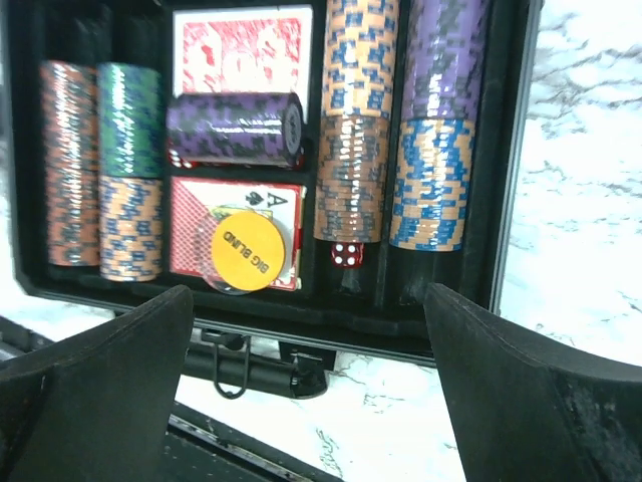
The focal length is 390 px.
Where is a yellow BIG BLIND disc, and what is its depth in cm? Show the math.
Position in the image: (248, 246)
Edges: (248, 211), (248, 290)
Span in the image = 290 - 211 = 79 px
Real span: about 4.8 cm
Depth = focal length * real span / span in the image = 390 * 4.8 / 79 = 23.7 cm
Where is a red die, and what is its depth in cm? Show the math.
Position in the image: (346, 253)
Edges: (331, 255), (362, 255)
Span in the image = 362 - 331 = 31 px
Real span: about 1.9 cm
Depth = focal length * real span / span in the image = 390 * 1.9 / 31 = 23.9 cm
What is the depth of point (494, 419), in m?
0.090
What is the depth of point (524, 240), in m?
0.236
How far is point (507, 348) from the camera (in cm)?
8.4
